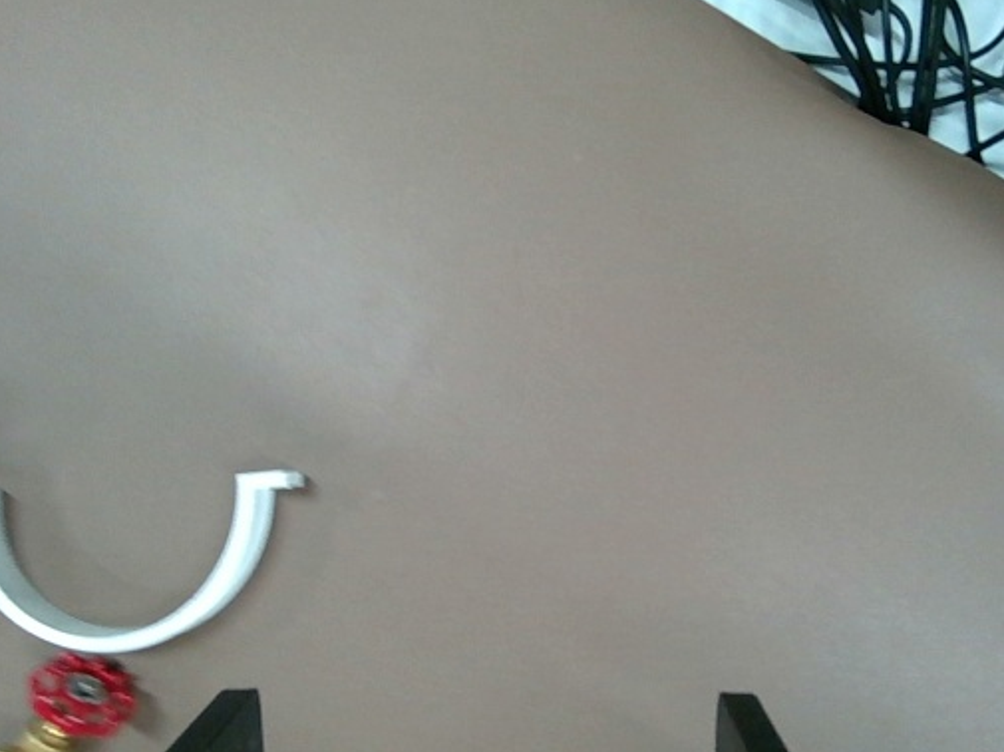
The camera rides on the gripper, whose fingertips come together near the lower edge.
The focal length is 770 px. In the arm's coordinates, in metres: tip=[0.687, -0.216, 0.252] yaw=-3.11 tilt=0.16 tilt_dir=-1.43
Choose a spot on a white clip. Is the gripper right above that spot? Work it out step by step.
White clip: pixel (120, 637)
Spot straight below the gripper: (528, 591)
Error right in the picture ≈ -0.216 m
Error up in the picture ≈ -0.019 m
Picture right, in the arm's axes = (cos(yaw), sin(yaw)) = (cos(-3.11), sin(-3.11)) = (-1.000, -0.032)
Picture up, in the arm's axes = (-sin(yaw), cos(yaw)) = (0.032, -1.000)
Move = error right × picture right + error up × picture up = -0.216 × (-1.000, -0.032) + (-0.019) × (0.032, -1.000) = (0.215, 0.026) m
New position = tip + move = (0.687, -0.216) + (0.215, 0.026) = (0.902, -0.190) m
Distance to move = √(0.215² + 0.026²) = 0.217 m
Lined up (within 0.02 m)? 0.217 ≥ 0.02, so no
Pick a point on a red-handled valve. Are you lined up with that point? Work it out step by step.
Red-handled valve: pixel (66, 713)
Spot straight below the gripper: (528, 591)
Error right in the picture ≈ -0.229 m
Error up in the picture ≈ -0.053 m
Picture right, in the arm's axes = (cos(yaw), sin(yaw)) = (cos(-3.11), sin(-3.11)) = (-1.000, -0.032)
Picture up, in the arm's axes = (-sin(yaw), cos(yaw)) = (0.032, -1.000)
Move = error right × picture right + error up × picture up = -0.229 × (-1.000, -0.032) + (-0.053) × (0.032, -1.000) = (0.227, 0.060) m
New position = tip + move = (0.687, -0.216) + (0.227, 0.060) = (0.914, -0.156) m
Distance to move = √(0.227² + 0.060²) = 0.235 m
Lined up (within 0.02 m)? 0.235 ≥ 0.02, so no
